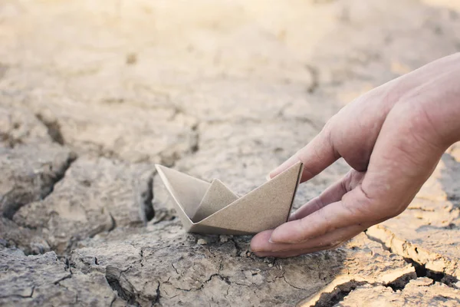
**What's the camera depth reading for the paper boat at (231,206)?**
approx. 14.7 in

